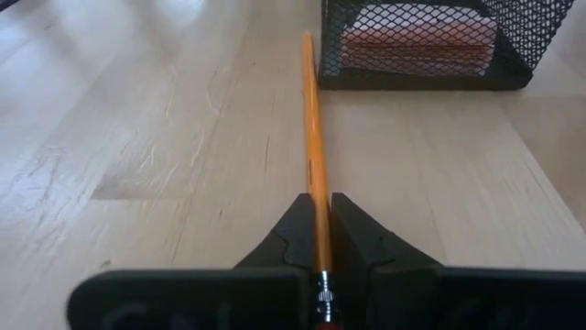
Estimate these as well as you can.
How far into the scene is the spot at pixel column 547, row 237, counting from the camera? About 8.6 cm
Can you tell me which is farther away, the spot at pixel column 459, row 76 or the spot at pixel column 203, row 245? The spot at pixel column 459, row 76
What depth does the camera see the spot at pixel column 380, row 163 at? About 11.0 cm
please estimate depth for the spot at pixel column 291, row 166 About 11.5 cm
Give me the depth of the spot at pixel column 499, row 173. About 10.1 cm
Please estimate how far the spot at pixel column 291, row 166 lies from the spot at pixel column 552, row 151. About 9.3 cm
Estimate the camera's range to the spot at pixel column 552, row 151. About 10.4 cm
